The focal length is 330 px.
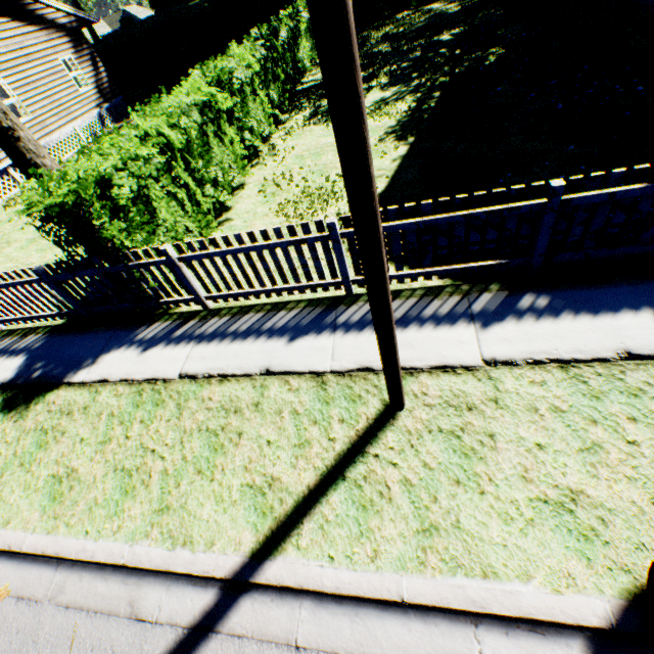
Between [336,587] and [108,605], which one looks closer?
[336,587]

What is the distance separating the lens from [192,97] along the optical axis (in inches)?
256

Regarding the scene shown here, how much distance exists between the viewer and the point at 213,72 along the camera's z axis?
8.27 meters

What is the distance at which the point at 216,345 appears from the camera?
4.89 m

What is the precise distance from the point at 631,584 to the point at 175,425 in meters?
4.44

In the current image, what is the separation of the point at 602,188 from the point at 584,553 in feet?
17.9

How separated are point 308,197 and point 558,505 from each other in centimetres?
699

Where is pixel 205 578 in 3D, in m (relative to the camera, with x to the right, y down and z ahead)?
(-1.12, 2.33, 3.02)

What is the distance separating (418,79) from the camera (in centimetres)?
1139

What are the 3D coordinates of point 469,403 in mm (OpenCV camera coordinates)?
(1476, 788, 3385)

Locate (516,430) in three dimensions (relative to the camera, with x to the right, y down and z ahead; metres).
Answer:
(1.80, 0.98, 3.10)

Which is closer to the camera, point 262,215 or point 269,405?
point 269,405

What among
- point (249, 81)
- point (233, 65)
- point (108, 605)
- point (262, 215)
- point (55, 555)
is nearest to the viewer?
point (108, 605)

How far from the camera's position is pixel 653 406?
9.71ft

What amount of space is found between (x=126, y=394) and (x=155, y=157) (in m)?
3.93

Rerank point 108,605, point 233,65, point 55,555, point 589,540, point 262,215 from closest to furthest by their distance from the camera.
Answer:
1. point 589,540
2. point 108,605
3. point 55,555
4. point 262,215
5. point 233,65

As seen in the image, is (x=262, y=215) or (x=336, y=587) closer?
(x=336, y=587)

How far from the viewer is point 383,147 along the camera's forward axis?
8406mm

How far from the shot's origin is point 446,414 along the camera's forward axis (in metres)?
3.37

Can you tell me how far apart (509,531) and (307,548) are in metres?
1.69

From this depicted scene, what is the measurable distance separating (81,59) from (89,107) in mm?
2576

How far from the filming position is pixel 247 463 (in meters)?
3.54

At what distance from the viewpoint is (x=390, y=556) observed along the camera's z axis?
106 inches
